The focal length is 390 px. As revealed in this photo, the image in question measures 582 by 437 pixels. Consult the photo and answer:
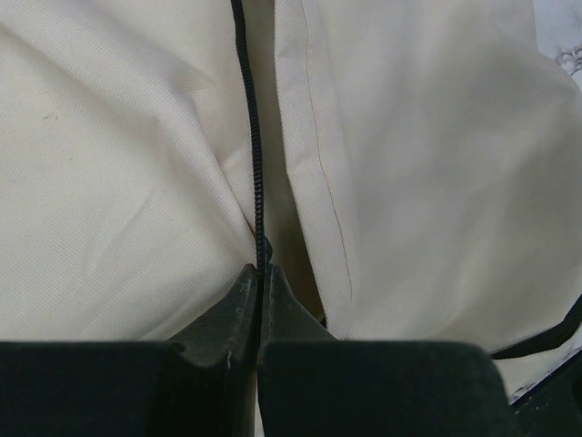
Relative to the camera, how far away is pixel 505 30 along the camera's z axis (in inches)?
8.56

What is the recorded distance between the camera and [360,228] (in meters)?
0.192

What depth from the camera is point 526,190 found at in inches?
8.62

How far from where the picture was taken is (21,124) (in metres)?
0.154

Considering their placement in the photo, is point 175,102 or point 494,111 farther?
point 494,111

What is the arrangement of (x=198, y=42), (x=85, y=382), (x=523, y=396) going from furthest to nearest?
(x=523, y=396) > (x=198, y=42) > (x=85, y=382)

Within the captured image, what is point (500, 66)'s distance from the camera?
8.51 inches

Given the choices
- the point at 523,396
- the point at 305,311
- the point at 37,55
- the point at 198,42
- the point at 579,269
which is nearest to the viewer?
the point at 305,311

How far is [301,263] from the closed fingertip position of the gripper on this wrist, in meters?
0.031

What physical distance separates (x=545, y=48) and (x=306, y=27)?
0.262 meters

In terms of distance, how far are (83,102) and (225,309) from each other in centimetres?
11.2

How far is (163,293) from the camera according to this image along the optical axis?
0.156 meters

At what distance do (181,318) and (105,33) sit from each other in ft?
0.393

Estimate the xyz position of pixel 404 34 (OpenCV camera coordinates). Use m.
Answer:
(0.059, -0.097, 0.208)

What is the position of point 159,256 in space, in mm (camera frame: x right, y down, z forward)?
(-53, 15, 157)

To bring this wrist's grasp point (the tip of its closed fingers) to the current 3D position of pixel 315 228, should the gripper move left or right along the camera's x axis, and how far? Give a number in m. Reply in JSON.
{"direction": "right", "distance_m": 0.020}

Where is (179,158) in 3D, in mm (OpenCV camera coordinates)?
(-45, -24, 157)

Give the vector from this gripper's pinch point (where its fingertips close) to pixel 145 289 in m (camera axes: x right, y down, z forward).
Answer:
(-0.048, 0.008, 0.007)

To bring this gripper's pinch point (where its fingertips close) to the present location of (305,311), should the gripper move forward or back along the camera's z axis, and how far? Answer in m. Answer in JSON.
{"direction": "back", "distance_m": 0.053}

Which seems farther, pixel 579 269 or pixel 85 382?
pixel 579 269

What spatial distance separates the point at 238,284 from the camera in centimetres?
11.9

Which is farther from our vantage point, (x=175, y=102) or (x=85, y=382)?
(x=175, y=102)

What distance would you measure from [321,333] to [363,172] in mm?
125

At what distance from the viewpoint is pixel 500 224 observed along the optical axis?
220 mm

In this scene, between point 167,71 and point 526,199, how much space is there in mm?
196

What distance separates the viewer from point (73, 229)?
15.5 cm

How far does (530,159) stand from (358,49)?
0.114m
